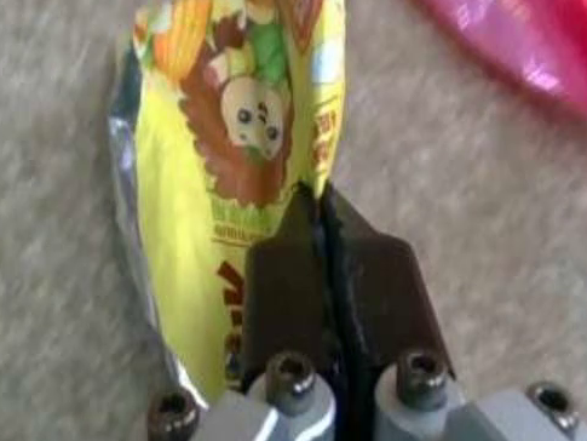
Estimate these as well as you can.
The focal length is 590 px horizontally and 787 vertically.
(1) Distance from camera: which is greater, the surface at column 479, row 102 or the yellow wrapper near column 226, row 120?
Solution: surface at column 479, row 102
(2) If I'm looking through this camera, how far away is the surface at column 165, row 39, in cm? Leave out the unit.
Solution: 15.4
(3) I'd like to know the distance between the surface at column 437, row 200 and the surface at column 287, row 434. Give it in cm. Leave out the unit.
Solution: 9.7
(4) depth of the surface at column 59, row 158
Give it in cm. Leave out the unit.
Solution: 15.3
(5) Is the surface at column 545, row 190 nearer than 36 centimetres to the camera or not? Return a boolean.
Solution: true
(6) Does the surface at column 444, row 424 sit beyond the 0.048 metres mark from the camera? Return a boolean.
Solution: true
